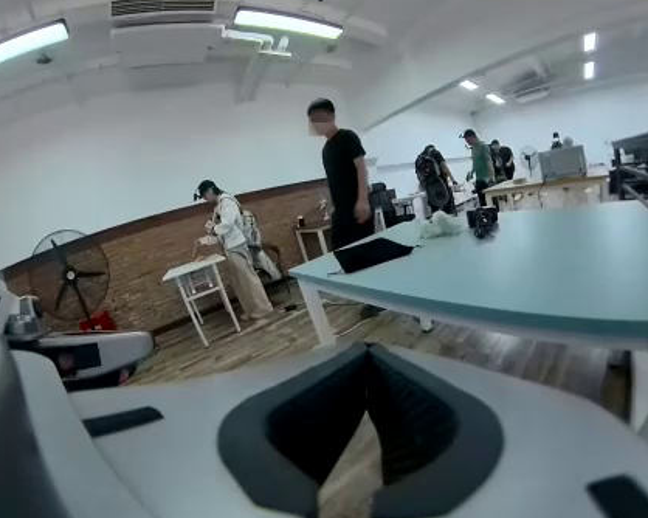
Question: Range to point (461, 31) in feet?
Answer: That's 5.5 ft.

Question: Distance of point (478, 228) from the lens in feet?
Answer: I'd estimate 2.2 ft.

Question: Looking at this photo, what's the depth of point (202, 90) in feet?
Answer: It's 8.9 ft away.

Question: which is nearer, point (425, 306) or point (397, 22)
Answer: That's point (425, 306).

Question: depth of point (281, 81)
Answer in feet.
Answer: It's 10.3 ft away.

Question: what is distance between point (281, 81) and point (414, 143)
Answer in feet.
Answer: Straight line: 10.0 ft.

